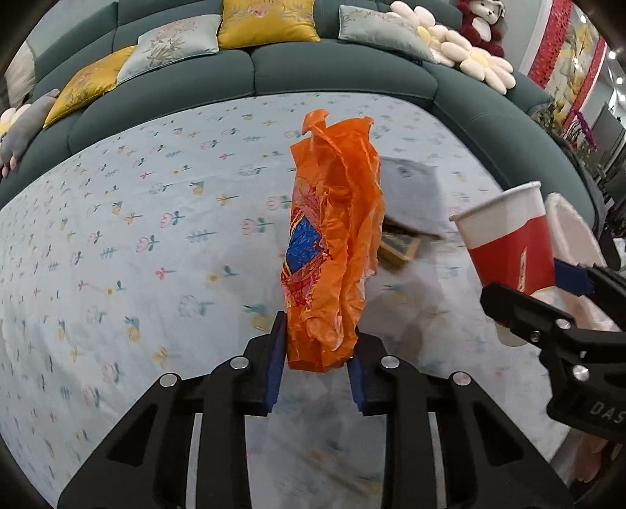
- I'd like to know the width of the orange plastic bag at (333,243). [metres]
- 0.040 m.
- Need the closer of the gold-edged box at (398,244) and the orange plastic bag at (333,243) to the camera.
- The orange plastic bag.
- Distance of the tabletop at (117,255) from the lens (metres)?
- 0.158 m.
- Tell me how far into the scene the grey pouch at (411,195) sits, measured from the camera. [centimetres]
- 19.1 cm.
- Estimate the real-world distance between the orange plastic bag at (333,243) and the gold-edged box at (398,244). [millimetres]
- 95 mm.
